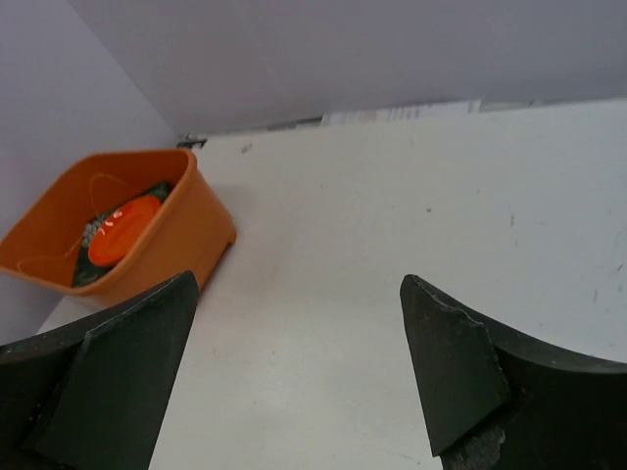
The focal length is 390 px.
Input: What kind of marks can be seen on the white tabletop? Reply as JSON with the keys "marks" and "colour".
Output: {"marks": "small scattered specks", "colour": "dark"}
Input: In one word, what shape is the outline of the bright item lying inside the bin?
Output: Oval
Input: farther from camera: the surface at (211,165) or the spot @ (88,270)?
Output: the surface at (211,165)
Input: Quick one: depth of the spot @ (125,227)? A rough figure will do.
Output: 67 centimeters
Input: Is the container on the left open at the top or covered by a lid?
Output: Open at the top
